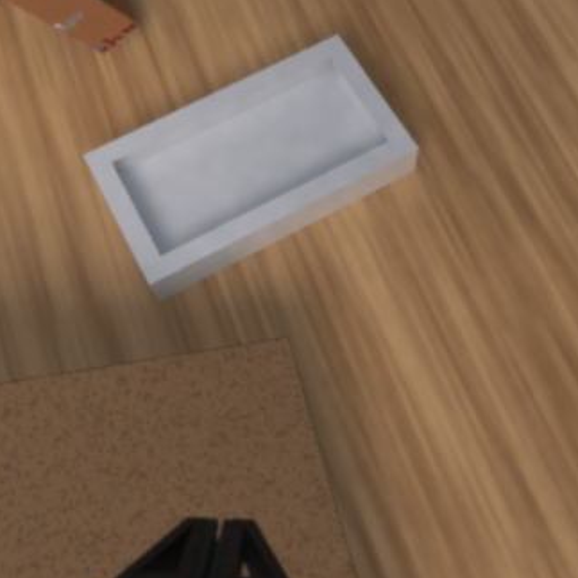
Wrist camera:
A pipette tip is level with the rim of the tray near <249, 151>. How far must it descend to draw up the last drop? around 8 millimeters
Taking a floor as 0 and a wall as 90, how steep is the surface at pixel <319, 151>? around 0°
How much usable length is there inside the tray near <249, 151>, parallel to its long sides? around 89 millimeters
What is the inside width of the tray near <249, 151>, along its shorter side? around 42 millimeters
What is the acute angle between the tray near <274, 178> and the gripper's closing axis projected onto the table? around 31°
